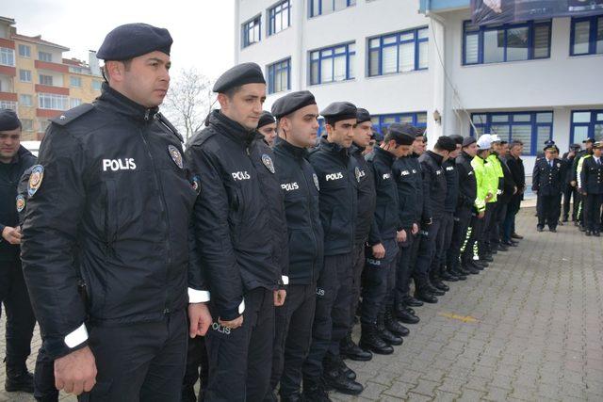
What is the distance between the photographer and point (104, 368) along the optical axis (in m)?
2.00

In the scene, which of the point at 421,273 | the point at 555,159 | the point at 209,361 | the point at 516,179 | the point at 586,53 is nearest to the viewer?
the point at 209,361

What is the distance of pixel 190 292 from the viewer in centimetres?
242

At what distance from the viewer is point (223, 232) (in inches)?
98.4

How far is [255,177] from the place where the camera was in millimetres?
2732

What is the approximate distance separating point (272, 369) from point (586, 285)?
5978mm

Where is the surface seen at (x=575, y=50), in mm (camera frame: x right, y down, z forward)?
(10188, -5611, 17984)

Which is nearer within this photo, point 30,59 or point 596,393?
point 596,393

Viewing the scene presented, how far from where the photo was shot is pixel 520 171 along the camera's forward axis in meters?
10.3

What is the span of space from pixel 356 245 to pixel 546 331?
8.79 feet

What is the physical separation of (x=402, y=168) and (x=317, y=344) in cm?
241

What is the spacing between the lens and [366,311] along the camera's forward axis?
182 inches

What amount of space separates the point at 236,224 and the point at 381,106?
2038cm

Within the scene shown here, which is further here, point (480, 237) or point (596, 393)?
point (480, 237)

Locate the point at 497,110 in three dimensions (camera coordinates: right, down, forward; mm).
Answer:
(8049, -3706, 19797)

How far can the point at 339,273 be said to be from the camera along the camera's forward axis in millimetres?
3719

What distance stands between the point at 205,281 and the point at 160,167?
0.67m

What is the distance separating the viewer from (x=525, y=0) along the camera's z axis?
17188 millimetres

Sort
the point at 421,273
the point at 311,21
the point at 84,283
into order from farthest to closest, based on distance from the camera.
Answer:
the point at 311,21 → the point at 421,273 → the point at 84,283

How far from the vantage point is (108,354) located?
2.00m

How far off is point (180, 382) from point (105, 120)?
126cm

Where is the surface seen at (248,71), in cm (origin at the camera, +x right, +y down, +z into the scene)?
(-31, -75, 278)

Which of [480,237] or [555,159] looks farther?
[555,159]
